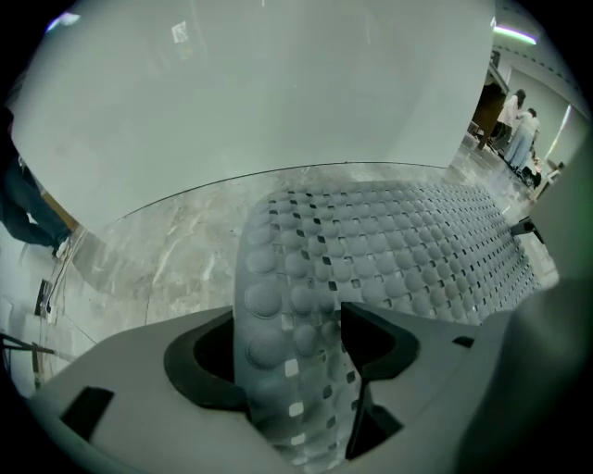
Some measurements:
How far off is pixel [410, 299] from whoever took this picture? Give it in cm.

12

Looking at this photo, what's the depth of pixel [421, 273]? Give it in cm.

13

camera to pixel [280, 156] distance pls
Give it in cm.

24

